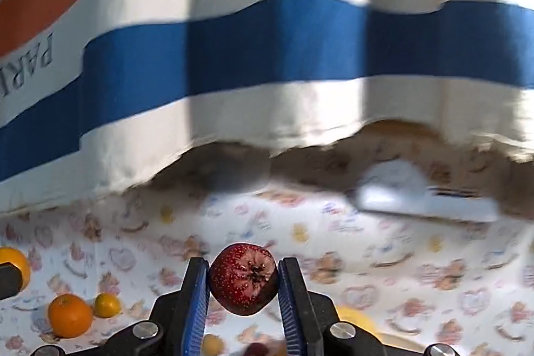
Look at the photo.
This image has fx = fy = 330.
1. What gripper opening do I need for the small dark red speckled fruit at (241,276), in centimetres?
roughly 2.5 centimetres
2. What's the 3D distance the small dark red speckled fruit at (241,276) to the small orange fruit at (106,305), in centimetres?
I'd say 28.7 centimetres.
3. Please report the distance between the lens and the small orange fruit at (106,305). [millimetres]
I'd estimate 330 millimetres.
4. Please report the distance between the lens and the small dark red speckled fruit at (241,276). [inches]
Roughly 4.4 inches from the viewpoint.
